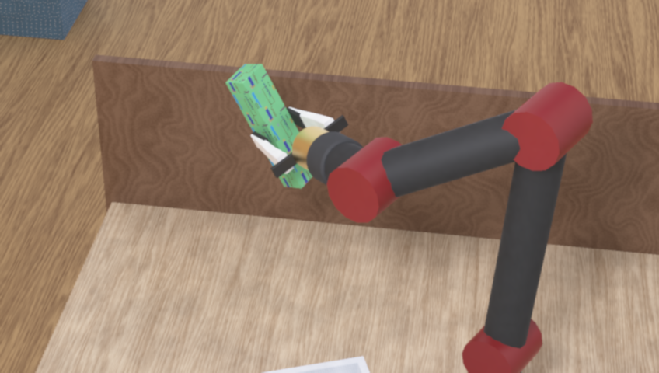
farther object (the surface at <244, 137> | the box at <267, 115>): the surface at <244, 137>
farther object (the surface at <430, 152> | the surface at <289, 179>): the surface at <289, 179>
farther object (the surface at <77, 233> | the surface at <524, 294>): the surface at <77, 233>
